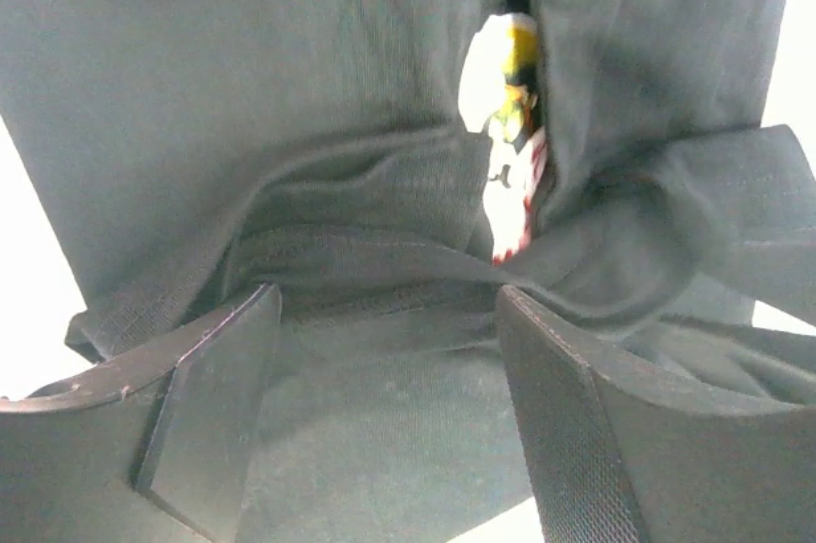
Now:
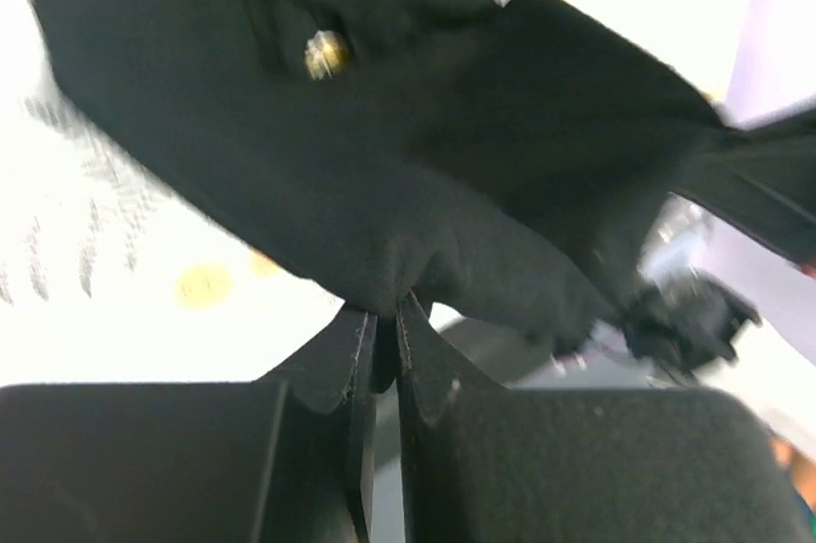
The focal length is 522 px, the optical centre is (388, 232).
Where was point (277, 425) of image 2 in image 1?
on the gripper
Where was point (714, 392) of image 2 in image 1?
on the gripper
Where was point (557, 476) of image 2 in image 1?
on the gripper
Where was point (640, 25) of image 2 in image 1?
out of view
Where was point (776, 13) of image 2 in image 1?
out of view
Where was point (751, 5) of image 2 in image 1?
out of view
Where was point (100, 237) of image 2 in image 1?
out of view
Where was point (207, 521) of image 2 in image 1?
on the gripper
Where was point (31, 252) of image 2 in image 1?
out of view
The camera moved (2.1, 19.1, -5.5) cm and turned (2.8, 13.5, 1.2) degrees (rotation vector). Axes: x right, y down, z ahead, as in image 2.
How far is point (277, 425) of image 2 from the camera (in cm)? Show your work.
Same point in image 1: it moves with the camera, so can't triangulate
Estimated depth ≈ 3.5 cm
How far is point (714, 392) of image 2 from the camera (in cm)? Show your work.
Same point in image 1: it moves with the camera, so can't triangulate
Estimated depth ≈ 3.4 cm
